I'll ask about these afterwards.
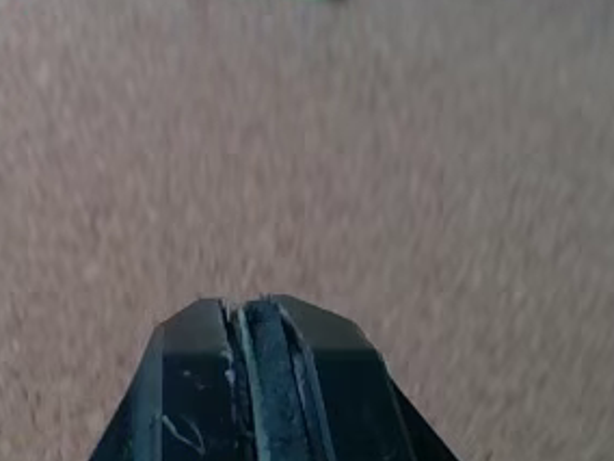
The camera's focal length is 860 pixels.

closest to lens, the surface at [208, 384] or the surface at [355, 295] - the surface at [208, 384]
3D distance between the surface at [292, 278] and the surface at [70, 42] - 99mm
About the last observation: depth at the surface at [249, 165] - 221mm
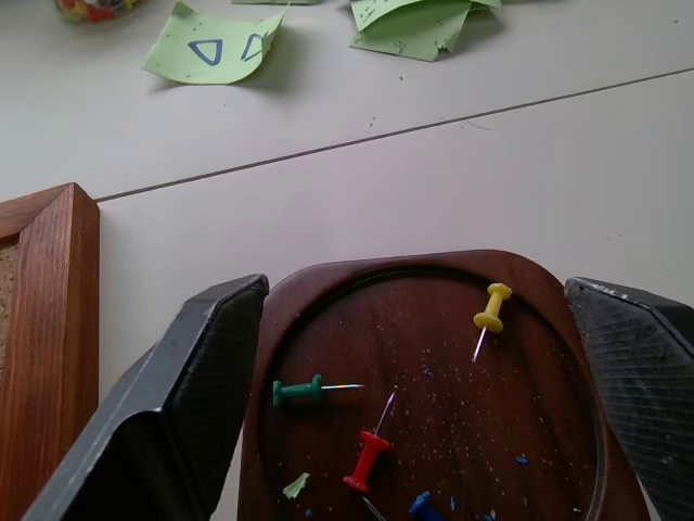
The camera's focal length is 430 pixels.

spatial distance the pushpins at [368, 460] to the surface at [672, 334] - 89mm
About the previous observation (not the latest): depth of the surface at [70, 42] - 239mm
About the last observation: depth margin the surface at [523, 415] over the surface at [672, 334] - 65mm
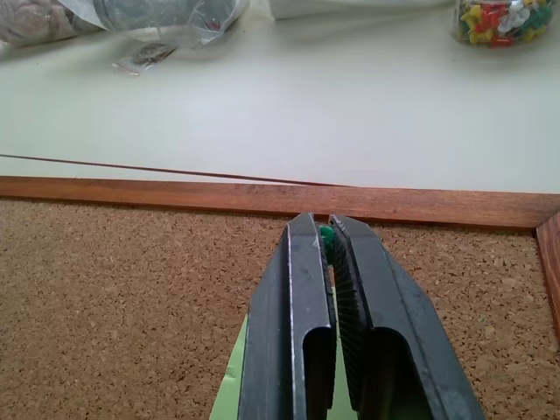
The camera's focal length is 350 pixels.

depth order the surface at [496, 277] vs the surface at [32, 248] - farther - the surface at [32, 248]
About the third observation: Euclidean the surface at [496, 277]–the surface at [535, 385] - 34mm
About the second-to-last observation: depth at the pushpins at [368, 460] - 127mm
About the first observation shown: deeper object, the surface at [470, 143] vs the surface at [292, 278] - the surface at [470, 143]
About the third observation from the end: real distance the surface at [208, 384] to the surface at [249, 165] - 151mm
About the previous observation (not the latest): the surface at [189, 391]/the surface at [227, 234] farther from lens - the surface at [227, 234]
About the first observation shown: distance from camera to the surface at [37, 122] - 219mm
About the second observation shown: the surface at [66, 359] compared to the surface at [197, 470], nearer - the surface at [197, 470]
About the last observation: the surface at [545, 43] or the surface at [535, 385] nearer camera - the surface at [535, 385]
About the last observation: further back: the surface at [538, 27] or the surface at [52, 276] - the surface at [538, 27]
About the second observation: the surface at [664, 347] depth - 68mm
